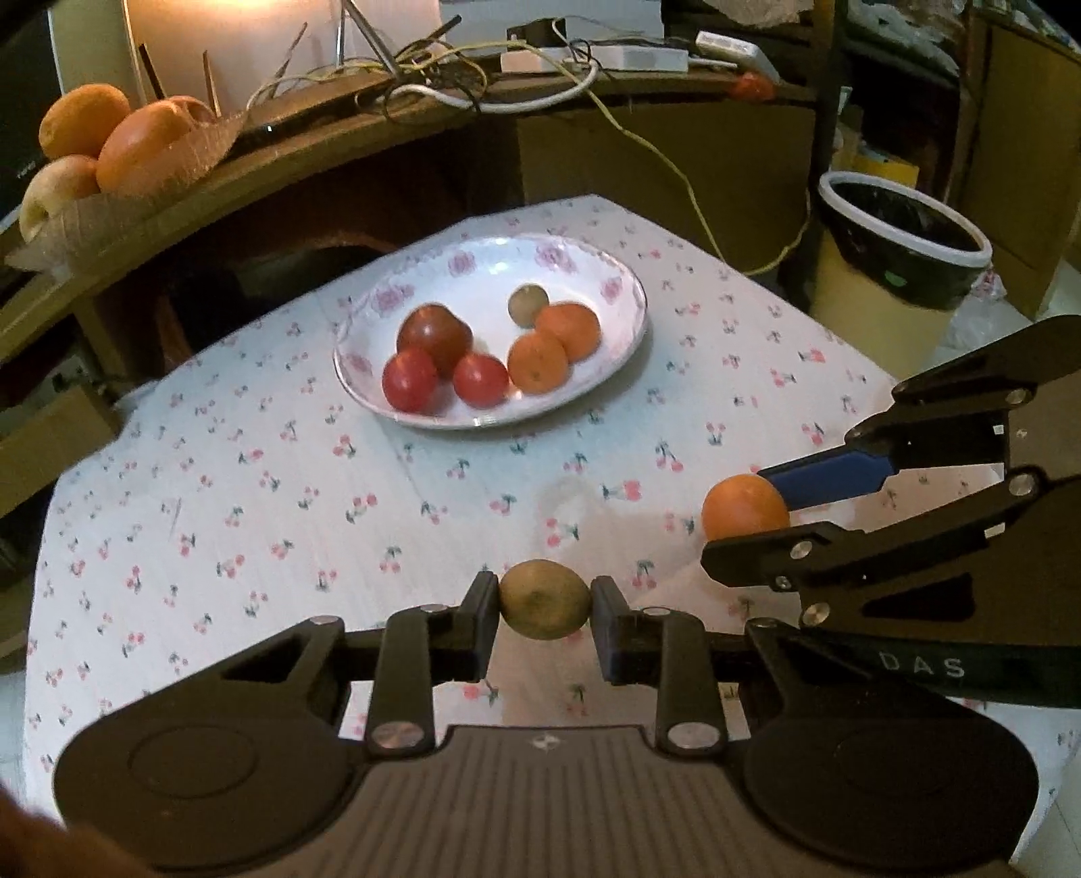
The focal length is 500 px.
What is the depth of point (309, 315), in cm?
35.0
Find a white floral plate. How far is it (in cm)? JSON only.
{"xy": [471, 279], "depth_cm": 33.0}
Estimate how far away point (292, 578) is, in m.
0.214
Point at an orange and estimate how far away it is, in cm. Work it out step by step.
Position in the image: (538, 367)
Opposite edges: (508, 372), (565, 353)
Span in pixels = √((565 − 508)² + (372 − 353)²) = 60 px
Real span ≈ 3.0 cm
Depth = focal length × real span / span in pixels = 500 × 3.0 / 60 = 25.0 cm
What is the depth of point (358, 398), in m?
0.238
